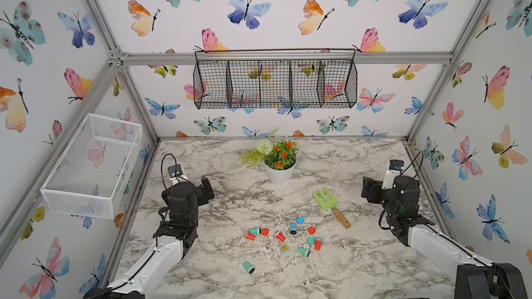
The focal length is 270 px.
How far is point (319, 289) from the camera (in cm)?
82.5
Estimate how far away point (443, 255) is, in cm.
52.2
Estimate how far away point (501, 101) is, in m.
0.774
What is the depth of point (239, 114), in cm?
117.6
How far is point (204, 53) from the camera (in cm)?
95.6
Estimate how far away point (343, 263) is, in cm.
87.6
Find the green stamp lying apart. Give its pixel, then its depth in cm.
(249, 268), 84.8 cm
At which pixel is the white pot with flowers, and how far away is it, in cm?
(278, 157), 97.2 cm
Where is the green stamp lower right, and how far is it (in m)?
(305, 253), 0.876 m
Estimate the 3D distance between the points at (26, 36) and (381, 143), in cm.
125.1
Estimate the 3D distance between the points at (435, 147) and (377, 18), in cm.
57.3
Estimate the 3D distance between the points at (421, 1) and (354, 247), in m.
0.814
